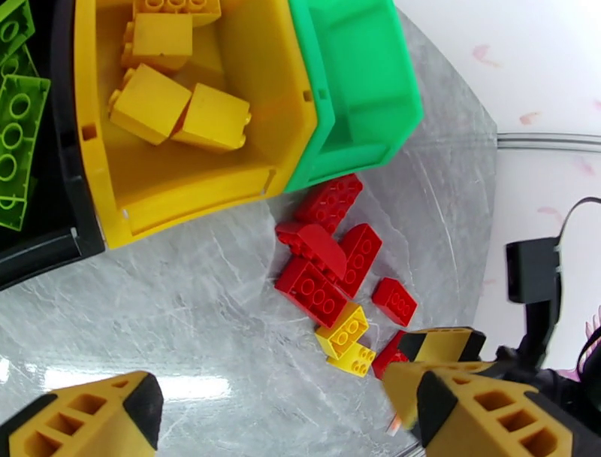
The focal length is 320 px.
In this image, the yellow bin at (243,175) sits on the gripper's left.
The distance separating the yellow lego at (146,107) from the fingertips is 16 cm.
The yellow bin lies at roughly 18 cm from the camera.
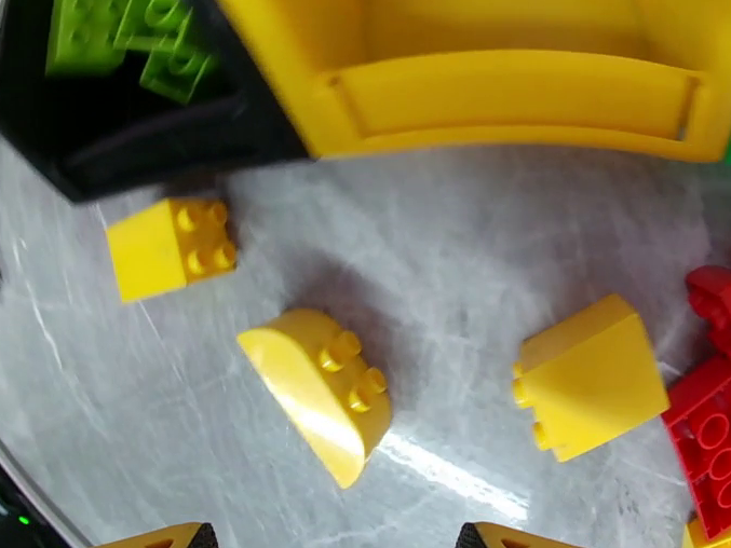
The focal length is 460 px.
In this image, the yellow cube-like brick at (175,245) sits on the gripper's left.
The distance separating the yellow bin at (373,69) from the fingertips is 11 cm.
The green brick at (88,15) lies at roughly 13 cm from the camera.
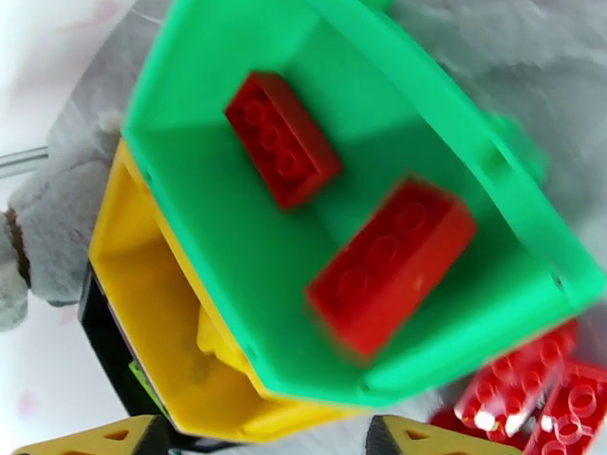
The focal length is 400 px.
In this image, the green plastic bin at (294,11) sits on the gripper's right.
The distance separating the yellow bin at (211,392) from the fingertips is 18 cm.
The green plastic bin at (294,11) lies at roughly 17 cm from the camera.
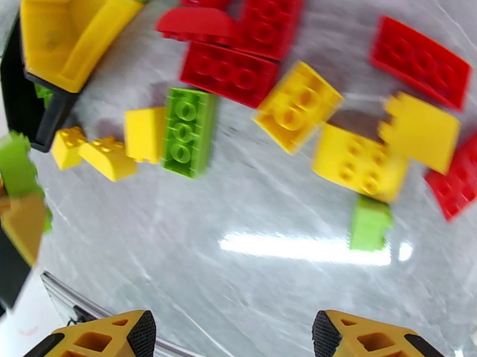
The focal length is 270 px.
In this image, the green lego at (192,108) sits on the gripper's left.
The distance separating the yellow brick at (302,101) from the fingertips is 12 cm.
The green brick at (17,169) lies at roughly 11 cm from the camera.
